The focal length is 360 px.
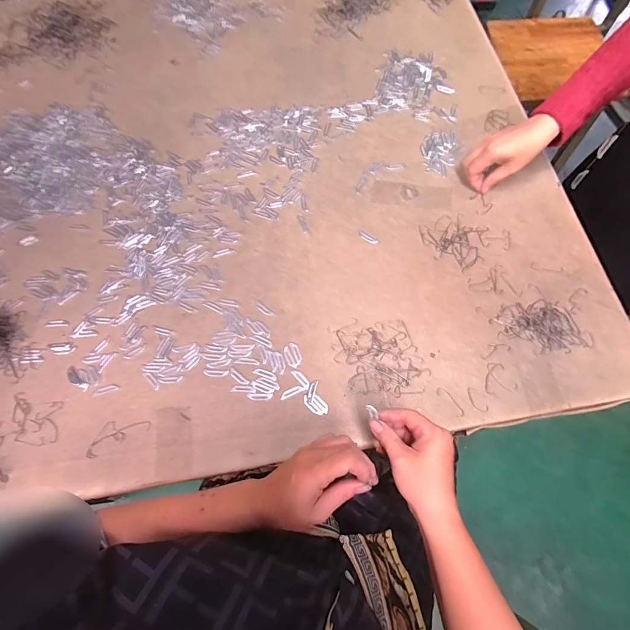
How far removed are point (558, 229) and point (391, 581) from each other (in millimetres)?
579

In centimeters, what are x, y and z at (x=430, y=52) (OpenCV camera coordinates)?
(23.1, -51.7, 78.8)

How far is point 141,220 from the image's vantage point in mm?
616

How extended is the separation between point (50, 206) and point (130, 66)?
0.384 metres

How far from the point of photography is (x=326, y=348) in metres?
0.515

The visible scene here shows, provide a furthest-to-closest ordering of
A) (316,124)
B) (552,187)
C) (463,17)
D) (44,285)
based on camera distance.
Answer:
(463,17) → (316,124) → (552,187) → (44,285)

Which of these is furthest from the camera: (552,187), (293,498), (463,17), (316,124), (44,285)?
(463,17)

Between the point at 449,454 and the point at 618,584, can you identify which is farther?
the point at 618,584

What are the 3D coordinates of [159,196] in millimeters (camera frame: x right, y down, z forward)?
(-269, -197, 639)

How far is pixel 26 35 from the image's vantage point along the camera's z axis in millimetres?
865

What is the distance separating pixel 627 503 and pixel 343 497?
55.69 inches

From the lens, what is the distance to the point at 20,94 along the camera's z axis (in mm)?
763

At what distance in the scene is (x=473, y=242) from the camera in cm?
58.5

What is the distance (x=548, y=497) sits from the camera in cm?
112.4

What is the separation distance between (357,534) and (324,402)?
6.59 inches

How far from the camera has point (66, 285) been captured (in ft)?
1.848

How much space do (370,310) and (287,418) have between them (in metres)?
0.201

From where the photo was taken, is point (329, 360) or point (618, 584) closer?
point (329, 360)

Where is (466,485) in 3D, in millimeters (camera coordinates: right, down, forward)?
(520, 595, 1169)

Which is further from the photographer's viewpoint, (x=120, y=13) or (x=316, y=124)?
(x=120, y=13)

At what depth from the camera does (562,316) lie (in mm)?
527

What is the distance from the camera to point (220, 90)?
767 mm

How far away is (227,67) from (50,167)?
0.403m
